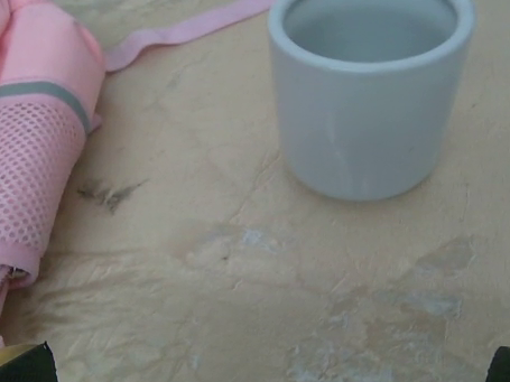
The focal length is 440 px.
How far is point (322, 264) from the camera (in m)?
0.18
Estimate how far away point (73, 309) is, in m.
0.18
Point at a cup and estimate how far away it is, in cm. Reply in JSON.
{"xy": [370, 76], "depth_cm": 14.3}
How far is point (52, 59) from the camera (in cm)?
21.5
